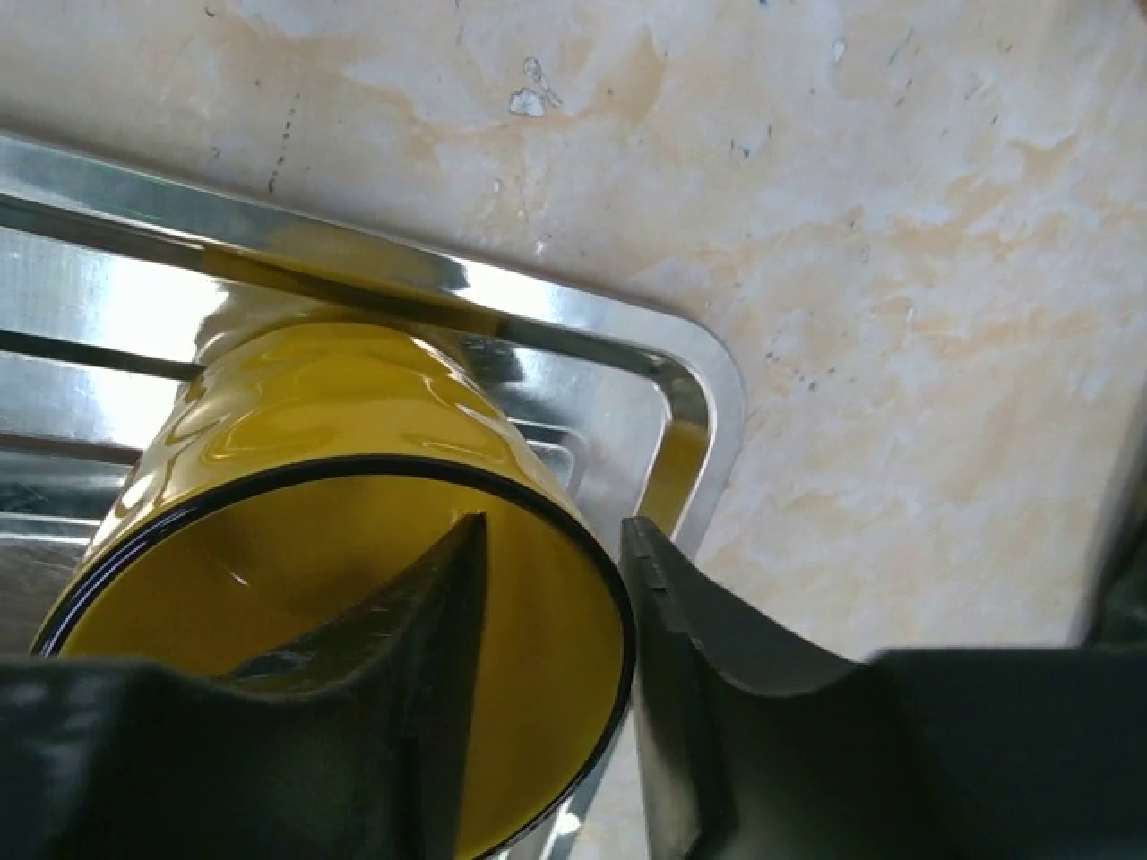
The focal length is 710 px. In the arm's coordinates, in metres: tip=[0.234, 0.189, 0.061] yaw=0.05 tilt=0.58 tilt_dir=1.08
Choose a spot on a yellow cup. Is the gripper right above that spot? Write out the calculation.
Yellow cup: pixel (328, 448)
Going straight down, the gripper lands at: (555, 531)
Error right in the image ~ -0.043 m
Error up in the image ~ 0.035 m
Image right, in the arm's axes = (cos(yaw), sin(yaw)) = (cos(0.05), sin(0.05)) = (0.999, 0.050)
Image up, in the arm's axes = (-sin(yaw), cos(yaw)) = (-0.050, 0.999)
Move = error right * image right + error up * image up = -0.043 * (0.999, 0.050) + 0.035 * (-0.050, 0.999) = (-0.045, 0.033) m
Target = tip + move = (0.234, 0.189) + (-0.045, 0.033) = (0.189, 0.222) m
Distance to move = sqrt((-0.045)**2 + 0.033**2) = 0.056 m
Lined up (within 0.02 m)? 0.056 >= 0.02, so no
